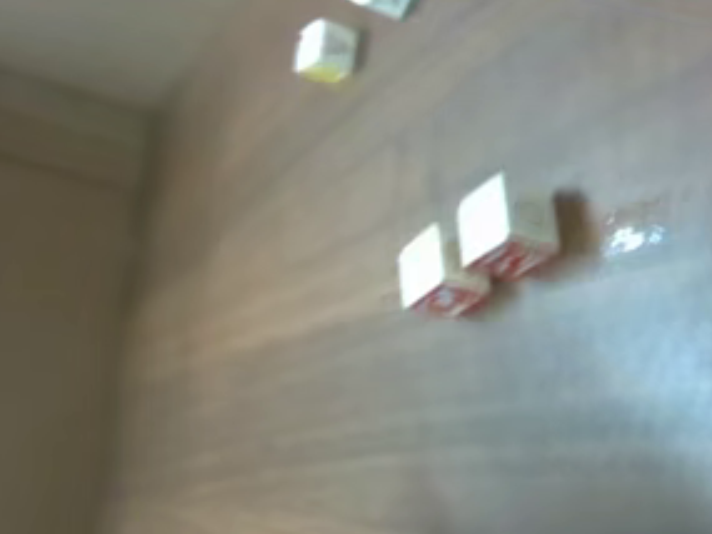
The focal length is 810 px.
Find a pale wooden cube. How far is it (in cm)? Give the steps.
Pixel: (326, 43)
Endpoints: (319, 82), (334, 23)
Size in pixels = sqrt((334 - 319)**2 + (82 - 23)**2) = 61 px
Actual size ~ 4.0 cm
Distance from the camera = focal length * actual size / size in pixels = 810 * 4.0 / 61 = 53.1 cm
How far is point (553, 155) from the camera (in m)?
0.360
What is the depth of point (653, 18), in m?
0.323
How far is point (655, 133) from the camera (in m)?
0.310
